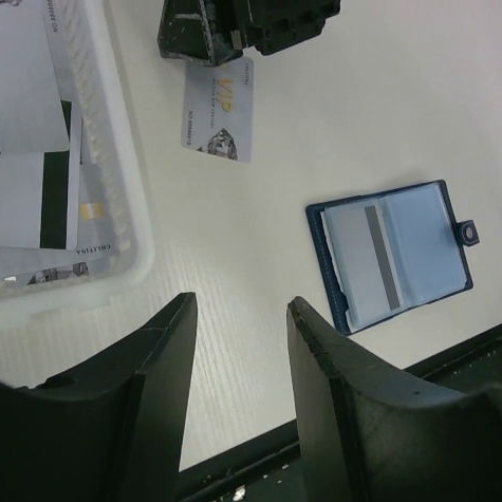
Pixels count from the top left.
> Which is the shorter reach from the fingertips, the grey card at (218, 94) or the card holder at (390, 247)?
The answer is the grey card.
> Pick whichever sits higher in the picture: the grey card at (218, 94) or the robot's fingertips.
In the picture, the grey card at (218, 94) appears higher than the robot's fingertips.
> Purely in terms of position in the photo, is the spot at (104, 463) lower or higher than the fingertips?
In the photo, the spot at (104, 463) appears lower than the fingertips.
